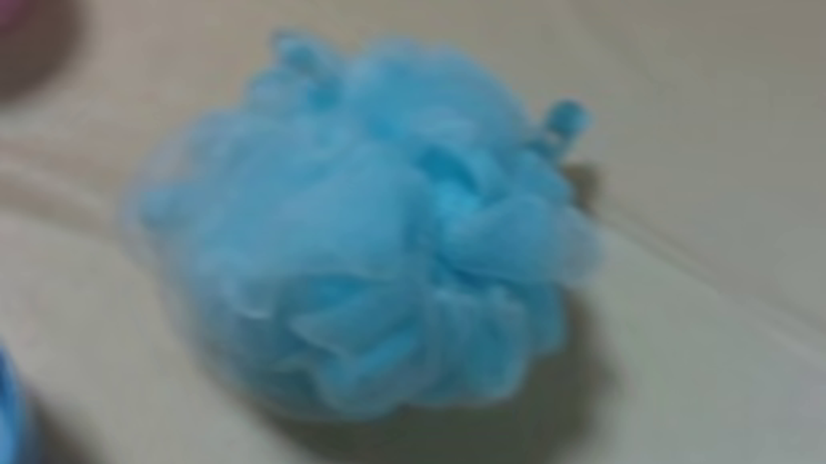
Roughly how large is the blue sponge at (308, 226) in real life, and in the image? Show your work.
Real size ≈ 15.7 cm
Endpoints: (135, 212), (595, 250)
Size in the image = √((595 − 135)² + (250 − 212)²) = 462 px
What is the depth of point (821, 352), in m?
0.436
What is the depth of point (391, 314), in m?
0.289
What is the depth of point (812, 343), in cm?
43.7
